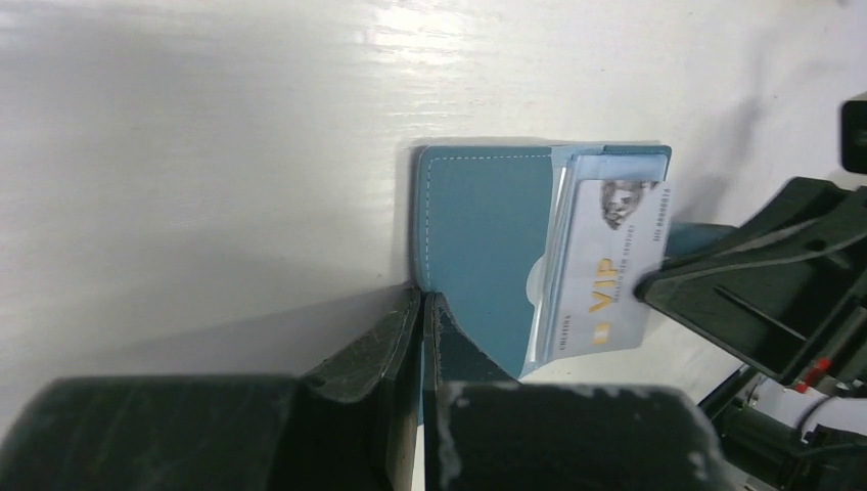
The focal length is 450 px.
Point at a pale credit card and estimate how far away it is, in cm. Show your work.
Pixel: (619, 234)
Opposite edges: (597, 352), (627, 181)
Span in pixels = sqrt((627 - 597)**2 + (352 - 181)**2) = 174 px
Real span ~ 8.4 cm
Depth = focal length * real span / span in pixels = 450 * 8.4 / 174 = 21.7 cm
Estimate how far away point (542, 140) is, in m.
0.17
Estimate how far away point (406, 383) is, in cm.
9.7
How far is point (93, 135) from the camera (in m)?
0.09
